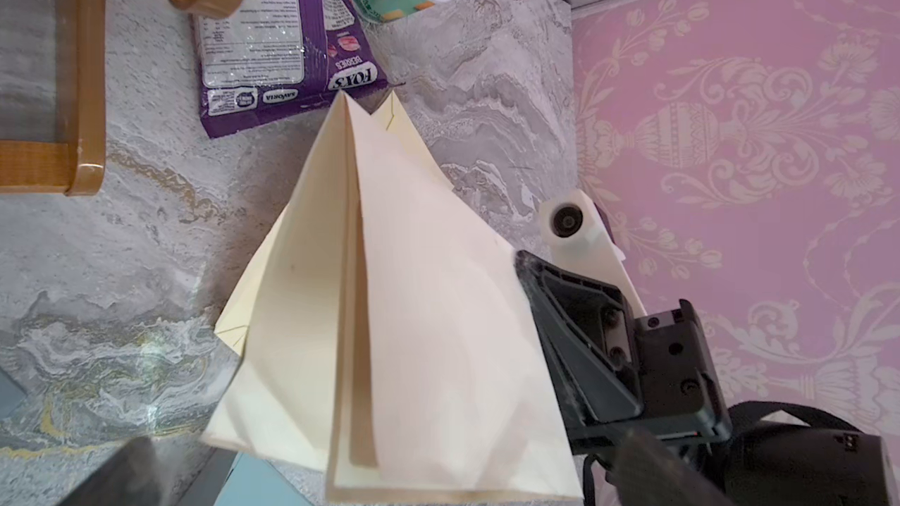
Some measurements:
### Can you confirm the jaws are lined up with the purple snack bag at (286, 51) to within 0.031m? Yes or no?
No

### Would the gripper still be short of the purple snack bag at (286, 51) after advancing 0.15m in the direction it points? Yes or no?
Yes

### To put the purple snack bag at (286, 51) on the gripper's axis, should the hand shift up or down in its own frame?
Up

